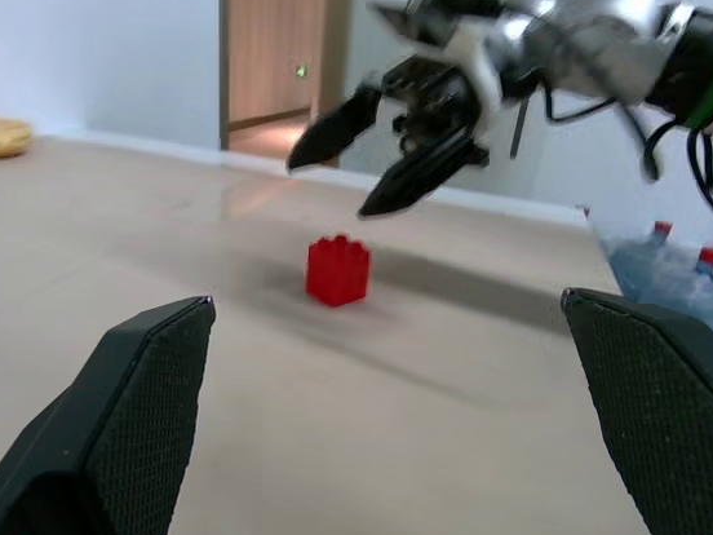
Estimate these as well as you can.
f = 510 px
Input: distance camera the small red studded plastic cube located at (x=339, y=268)
Output: I'd say 0.327 metres.
Input: Which is nearer to us in this shot, the spot at (x=194, y=222) or the spot at (x=698, y=516)?
Output: The spot at (x=698, y=516), by the look of it.
Input: The spot at (x=618, y=464) is it farther from camera than the spot at (x=381, y=388)? (Y/N)
Output: N
Input: Which one's nearer, the spot at (x=634, y=456) or the spot at (x=128, y=257)?
Output: The closer one is the spot at (x=634, y=456).
